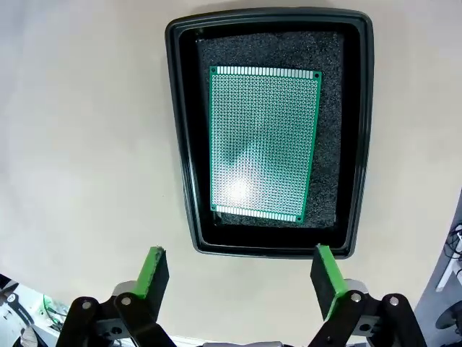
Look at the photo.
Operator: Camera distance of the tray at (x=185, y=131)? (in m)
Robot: 0.189
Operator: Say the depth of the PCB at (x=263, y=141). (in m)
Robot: 0.195
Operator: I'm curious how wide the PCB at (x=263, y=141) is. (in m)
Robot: 0.081
